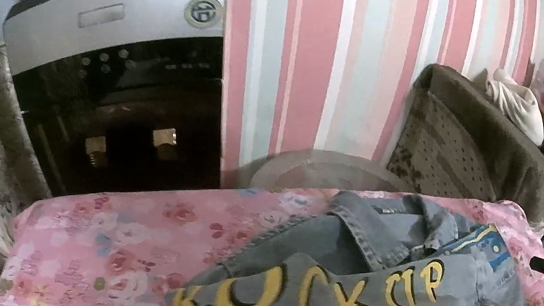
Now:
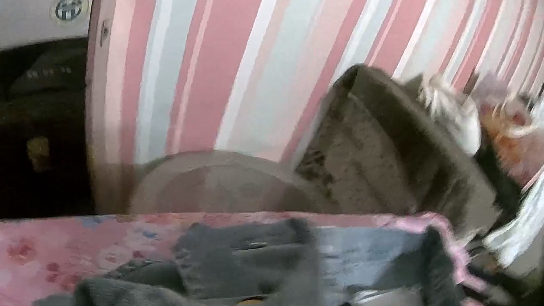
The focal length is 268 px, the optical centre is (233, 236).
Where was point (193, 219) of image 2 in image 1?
[332, 192]
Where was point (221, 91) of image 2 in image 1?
[317, 93]
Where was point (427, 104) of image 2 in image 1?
[496, 98]
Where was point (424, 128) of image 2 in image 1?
[497, 121]
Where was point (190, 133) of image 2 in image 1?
[292, 134]
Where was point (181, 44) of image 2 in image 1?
[279, 51]
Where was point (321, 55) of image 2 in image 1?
[399, 57]
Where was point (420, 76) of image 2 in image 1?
[485, 71]
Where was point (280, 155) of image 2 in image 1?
[372, 154]
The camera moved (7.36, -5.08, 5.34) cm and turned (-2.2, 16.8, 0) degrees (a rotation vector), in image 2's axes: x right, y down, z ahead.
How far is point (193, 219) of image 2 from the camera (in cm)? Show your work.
In image 1: (332, 192)
Lens distortion: too large to triangulate
Estimated depth ≈ 30.2 cm
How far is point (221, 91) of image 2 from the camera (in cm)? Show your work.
In image 1: (317, 93)
Lens distortion: too large to triangulate
Estimated depth ≈ 63.7 cm
